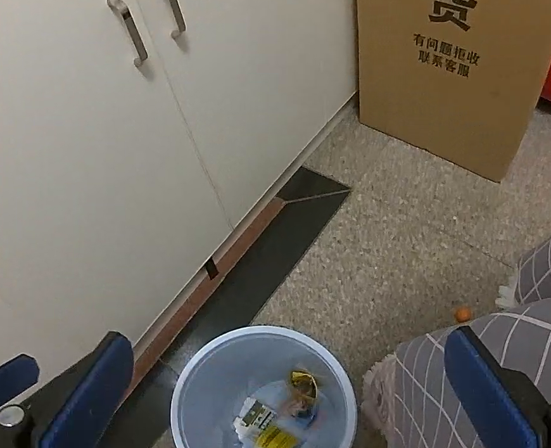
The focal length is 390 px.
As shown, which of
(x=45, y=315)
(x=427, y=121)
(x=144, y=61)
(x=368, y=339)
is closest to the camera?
(x=144, y=61)

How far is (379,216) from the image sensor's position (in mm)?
897

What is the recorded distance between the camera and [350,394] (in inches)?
17.89

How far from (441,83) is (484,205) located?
31.5cm

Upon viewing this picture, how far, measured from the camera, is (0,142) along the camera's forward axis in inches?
13.93

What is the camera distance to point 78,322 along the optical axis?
1.900 feet

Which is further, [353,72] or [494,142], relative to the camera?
[353,72]

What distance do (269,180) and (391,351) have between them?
1.485 feet

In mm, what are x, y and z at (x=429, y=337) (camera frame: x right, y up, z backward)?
(121, -90, -283)

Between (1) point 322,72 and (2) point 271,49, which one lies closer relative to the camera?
(2) point 271,49

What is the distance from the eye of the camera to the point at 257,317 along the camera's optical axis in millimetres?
816

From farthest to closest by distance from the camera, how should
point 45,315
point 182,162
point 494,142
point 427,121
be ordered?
point 427,121 > point 494,142 > point 182,162 > point 45,315

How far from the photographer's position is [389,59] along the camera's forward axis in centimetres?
83.5

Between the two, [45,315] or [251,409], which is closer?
[45,315]

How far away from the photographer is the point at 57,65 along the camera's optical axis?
371 millimetres

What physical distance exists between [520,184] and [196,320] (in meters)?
0.877

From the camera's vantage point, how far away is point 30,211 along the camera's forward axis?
16.74 inches

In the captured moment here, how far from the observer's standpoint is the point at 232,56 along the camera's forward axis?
1.963ft

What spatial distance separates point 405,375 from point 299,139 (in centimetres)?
68.4

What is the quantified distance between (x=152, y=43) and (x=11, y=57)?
7.76 inches

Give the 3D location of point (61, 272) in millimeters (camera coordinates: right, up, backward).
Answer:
(-314, -71, -511)

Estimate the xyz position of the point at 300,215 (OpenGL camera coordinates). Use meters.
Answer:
(0.060, 0.020, -0.936)

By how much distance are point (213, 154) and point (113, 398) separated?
619mm
